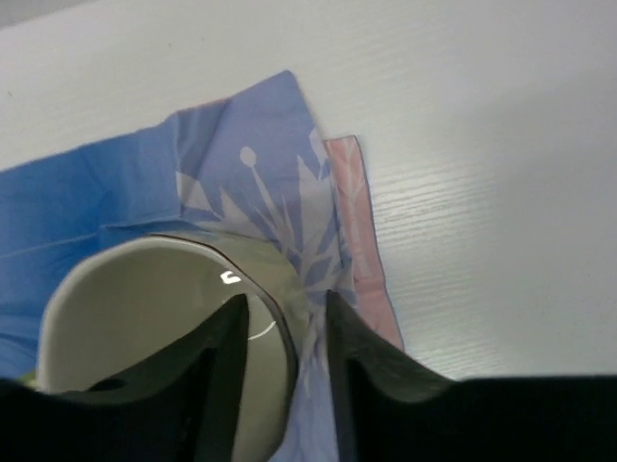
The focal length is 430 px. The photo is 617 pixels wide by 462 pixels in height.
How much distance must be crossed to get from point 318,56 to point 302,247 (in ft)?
0.336

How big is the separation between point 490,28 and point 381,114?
0.071 meters

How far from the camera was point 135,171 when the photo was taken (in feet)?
0.740

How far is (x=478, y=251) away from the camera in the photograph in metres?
0.230

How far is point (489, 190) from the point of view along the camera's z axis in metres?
0.229

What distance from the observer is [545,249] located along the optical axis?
229 mm

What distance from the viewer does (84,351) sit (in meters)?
0.133

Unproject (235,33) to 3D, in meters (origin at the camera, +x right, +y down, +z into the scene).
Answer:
(-0.040, -0.107, 0.233)

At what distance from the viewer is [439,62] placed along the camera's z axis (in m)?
0.229

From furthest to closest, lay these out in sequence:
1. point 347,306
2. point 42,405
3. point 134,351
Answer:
point 134,351 → point 347,306 → point 42,405

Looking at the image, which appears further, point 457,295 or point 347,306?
point 457,295

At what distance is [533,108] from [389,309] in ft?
0.426

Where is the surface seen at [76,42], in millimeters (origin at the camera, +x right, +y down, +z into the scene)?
(-129, -105, 238)

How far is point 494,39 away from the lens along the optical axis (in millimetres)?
227

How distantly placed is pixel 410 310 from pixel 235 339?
0.135m

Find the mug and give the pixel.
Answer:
(147, 308)

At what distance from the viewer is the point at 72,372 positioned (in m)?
0.131
